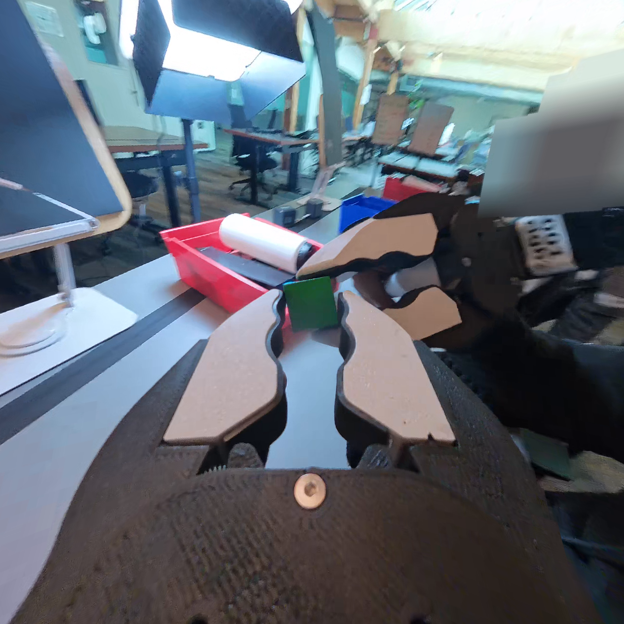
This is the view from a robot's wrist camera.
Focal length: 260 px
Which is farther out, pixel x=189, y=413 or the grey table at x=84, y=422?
The grey table at x=84, y=422, by depth.

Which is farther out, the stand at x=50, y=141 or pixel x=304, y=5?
Pixel x=304, y=5, by depth.

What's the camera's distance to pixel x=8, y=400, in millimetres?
309 millimetres or so.

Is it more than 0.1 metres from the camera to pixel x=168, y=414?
No.

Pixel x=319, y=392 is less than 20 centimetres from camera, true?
No.

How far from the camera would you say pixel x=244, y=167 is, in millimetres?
Depth: 3449 millimetres.

